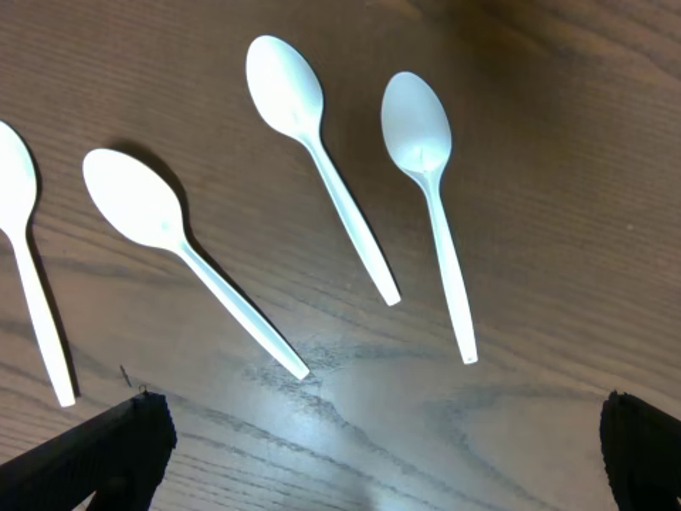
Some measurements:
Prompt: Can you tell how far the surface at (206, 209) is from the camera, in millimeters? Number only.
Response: 270

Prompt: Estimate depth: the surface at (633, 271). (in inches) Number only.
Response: 10

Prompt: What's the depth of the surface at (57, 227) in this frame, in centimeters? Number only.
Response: 28

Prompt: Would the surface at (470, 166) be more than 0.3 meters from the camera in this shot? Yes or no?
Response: no

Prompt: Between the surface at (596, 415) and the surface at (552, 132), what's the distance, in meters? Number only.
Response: 0.17

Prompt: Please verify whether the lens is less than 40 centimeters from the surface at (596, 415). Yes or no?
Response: yes

